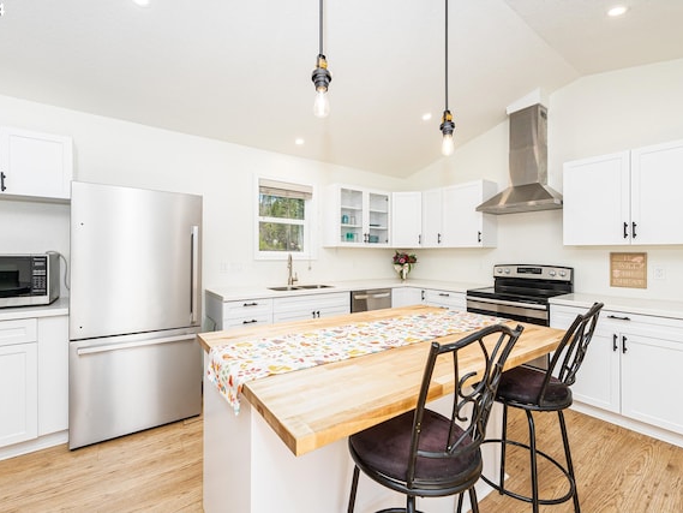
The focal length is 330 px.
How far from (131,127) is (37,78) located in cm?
71

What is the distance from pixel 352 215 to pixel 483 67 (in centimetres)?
212

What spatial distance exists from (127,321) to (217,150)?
1.91 m

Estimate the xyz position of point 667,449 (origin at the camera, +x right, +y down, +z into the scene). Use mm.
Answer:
(2254, 1336, 2354)

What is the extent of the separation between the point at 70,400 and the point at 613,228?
437 centimetres

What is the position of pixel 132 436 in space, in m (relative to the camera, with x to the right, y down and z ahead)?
(-1.55, 1.33, 2.42)

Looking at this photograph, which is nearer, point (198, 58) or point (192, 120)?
point (198, 58)

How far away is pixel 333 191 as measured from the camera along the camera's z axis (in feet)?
13.5

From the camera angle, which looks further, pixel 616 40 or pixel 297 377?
pixel 616 40

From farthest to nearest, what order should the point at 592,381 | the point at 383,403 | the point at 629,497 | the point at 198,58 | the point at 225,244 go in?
1. the point at 225,244
2. the point at 592,381
3. the point at 198,58
4. the point at 629,497
5. the point at 383,403

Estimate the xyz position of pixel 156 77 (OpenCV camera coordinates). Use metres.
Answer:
(-1.39, -1.34, 2.46)

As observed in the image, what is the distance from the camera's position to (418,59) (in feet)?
9.12

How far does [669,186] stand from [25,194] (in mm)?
4694

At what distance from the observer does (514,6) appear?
238cm

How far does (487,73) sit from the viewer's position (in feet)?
10.1

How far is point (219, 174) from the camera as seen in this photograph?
344cm

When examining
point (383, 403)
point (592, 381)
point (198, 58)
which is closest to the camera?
point (383, 403)

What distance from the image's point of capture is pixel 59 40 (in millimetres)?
2037

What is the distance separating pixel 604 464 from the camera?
217cm

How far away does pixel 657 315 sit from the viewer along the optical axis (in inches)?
95.8

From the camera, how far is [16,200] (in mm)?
2461

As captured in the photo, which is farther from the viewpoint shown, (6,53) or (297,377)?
(6,53)

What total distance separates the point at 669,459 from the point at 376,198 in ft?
11.7
